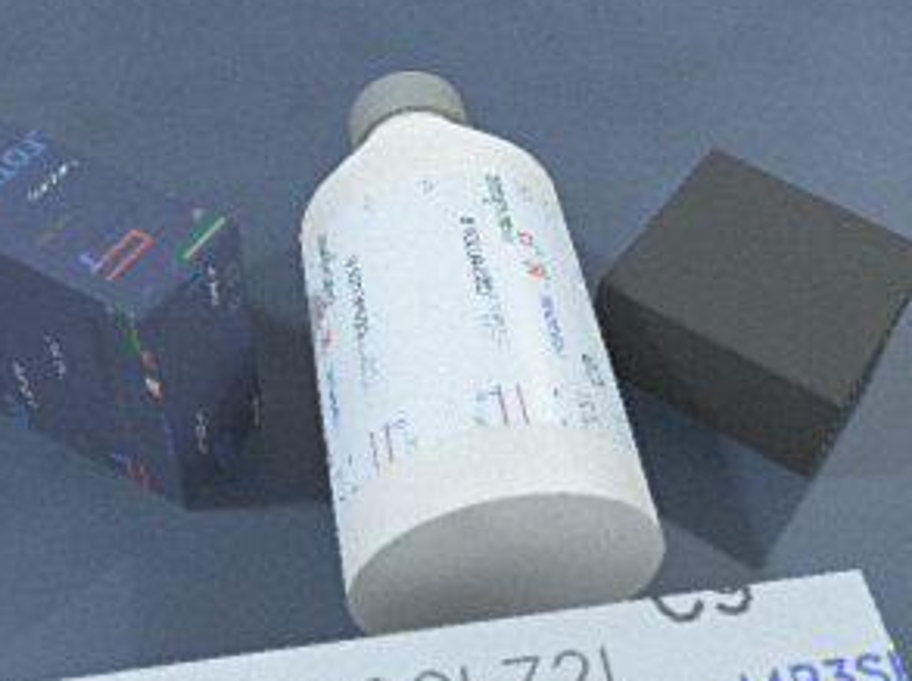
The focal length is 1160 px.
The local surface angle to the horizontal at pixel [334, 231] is 53°.
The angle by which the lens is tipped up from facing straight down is 41°.
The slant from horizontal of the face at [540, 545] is 90°.
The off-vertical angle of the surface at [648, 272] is 90°.
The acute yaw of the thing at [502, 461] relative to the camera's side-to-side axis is 80°.
